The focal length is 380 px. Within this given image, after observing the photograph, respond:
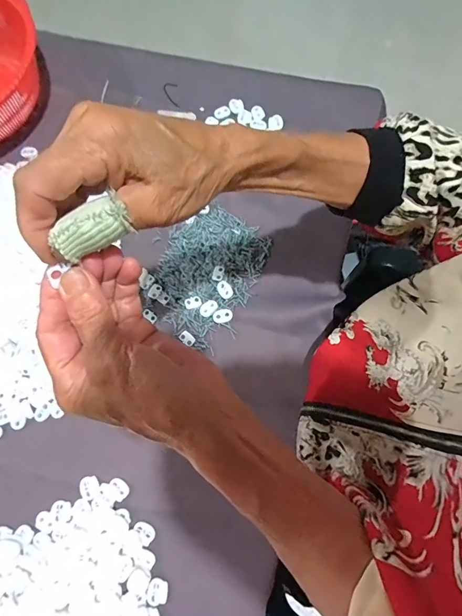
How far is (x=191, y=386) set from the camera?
20.6cm

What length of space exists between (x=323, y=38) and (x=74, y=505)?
176.9 centimetres

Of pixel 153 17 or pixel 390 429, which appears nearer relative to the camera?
pixel 390 429

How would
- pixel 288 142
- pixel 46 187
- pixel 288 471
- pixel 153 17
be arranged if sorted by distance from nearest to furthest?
pixel 46 187 < pixel 288 142 < pixel 288 471 < pixel 153 17

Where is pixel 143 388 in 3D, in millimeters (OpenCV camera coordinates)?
(-43, 40, 188)

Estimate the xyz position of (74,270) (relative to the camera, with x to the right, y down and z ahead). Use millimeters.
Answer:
(-81, -19, 195)

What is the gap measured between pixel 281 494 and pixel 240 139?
21.1cm

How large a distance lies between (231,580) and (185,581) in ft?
0.15

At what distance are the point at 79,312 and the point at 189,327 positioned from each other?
0.25 meters

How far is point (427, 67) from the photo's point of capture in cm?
140.3

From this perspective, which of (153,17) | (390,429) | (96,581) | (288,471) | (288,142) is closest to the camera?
(288,142)

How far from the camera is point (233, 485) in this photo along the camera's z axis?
0.22m

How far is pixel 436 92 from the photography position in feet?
4.85

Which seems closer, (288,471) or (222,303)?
(288,471)

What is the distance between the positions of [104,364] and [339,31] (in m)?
1.73

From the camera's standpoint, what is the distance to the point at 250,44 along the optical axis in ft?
5.25

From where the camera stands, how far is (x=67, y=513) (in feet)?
1.26

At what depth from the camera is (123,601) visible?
0.35 meters

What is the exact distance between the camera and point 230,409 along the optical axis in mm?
223

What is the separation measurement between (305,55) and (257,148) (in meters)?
1.71

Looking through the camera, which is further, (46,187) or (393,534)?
(393,534)

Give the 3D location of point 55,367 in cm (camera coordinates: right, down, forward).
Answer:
(-9.4, 3.2, 20.2)

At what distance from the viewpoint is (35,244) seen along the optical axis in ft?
0.59
